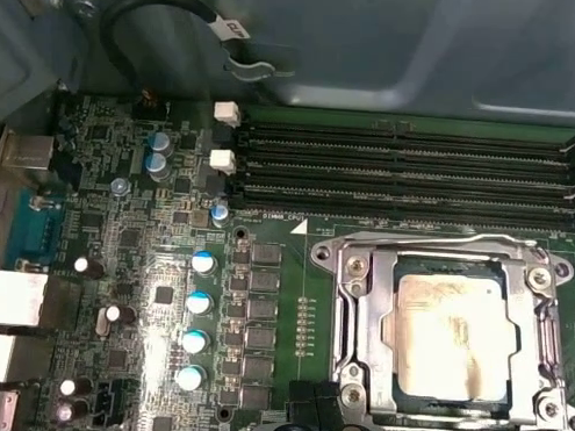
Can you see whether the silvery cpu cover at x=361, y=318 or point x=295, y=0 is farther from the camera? Probably the silvery cpu cover at x=361, y=318.
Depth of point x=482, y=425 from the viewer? Maybe 159 millimetres.
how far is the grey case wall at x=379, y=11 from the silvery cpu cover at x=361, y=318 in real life I'd say 104 millimetres.
